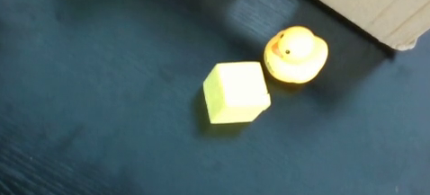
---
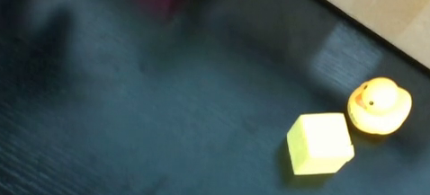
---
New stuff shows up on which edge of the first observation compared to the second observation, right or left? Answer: Right.
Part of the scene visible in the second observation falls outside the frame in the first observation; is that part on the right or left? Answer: Left.
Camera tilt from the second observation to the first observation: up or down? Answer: Down.
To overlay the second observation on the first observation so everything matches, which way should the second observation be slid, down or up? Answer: Up.
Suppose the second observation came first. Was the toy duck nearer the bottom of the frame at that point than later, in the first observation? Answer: Yes.
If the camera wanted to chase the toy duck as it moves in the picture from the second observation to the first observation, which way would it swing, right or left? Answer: Left.
